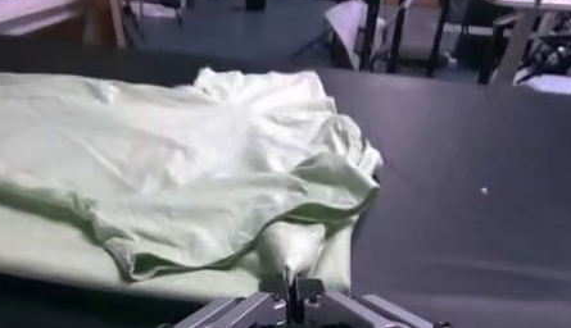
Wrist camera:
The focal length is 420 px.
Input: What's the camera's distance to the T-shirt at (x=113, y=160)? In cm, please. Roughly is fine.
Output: 33 cm.
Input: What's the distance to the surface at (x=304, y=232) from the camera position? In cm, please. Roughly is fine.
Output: 27 cm.
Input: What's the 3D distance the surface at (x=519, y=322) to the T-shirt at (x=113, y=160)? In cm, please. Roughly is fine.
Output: 30 cm.
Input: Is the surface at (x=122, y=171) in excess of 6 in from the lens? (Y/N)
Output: Y.
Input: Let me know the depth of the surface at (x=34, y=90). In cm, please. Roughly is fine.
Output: 41 cm.
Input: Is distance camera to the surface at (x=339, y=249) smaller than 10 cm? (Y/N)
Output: N.
